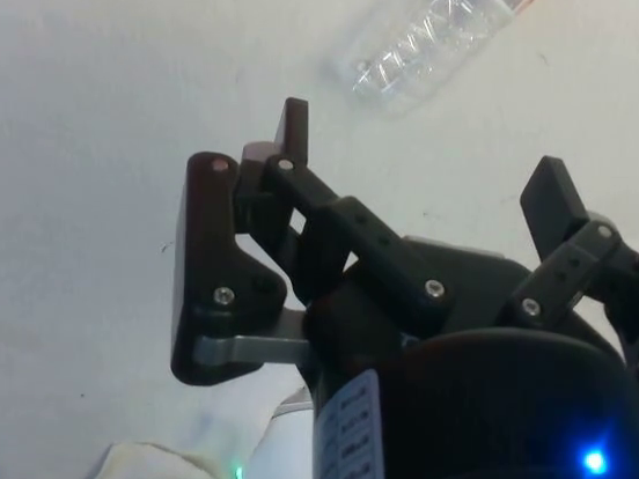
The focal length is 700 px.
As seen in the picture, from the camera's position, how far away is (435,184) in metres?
0.595

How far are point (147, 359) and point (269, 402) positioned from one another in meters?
0.134

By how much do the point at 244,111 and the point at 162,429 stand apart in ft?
1.277

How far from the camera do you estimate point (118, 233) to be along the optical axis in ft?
1.922

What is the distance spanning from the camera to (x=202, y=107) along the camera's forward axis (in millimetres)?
523

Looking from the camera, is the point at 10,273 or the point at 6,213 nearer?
the point at 6,213

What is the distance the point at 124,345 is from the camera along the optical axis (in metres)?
0.669

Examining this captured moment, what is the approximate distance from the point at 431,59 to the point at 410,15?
0.038m

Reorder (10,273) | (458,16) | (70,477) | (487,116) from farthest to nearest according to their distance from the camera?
(70,477) > (10,273) > (487,116) > (458,16)

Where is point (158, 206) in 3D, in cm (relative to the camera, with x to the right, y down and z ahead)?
(-13.1, -2.7, 57.4)

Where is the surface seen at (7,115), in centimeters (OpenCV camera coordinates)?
(-22.1, -8.8, 50.8)

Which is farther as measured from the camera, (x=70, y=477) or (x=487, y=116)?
(x=70, y=477)

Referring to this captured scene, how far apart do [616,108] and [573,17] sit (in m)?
0.095

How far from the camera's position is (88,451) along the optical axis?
76.2cm

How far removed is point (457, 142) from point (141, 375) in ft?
1.246

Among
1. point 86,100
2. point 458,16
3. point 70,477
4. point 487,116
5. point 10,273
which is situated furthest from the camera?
point 70,477

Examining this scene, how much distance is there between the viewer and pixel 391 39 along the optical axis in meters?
0.508

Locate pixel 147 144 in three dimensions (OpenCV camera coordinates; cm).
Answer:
(-13.0, -7.2, 53.6)

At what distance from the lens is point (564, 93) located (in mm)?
554

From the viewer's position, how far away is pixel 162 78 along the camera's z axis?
1.658ft

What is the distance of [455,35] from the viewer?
0.447 meters

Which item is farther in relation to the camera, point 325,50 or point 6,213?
point 6,213
